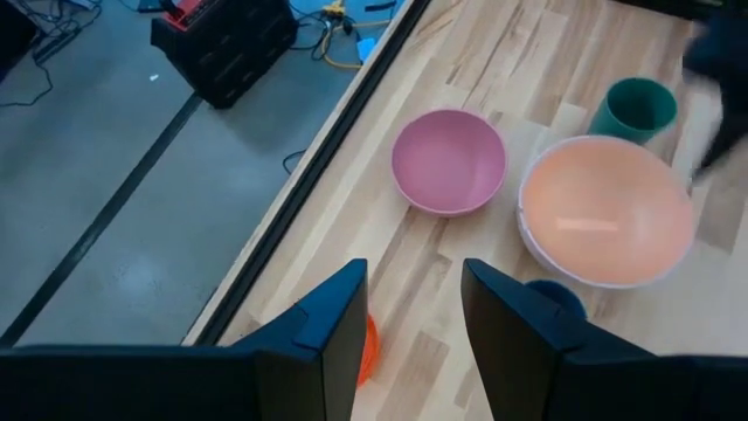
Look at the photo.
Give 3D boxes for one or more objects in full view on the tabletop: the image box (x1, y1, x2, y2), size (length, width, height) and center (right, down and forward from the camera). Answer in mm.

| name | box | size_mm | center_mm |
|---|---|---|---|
| pink bowl | [392, 110, 507, 216] | [147, 126, 59] | [102, -64, 526] |

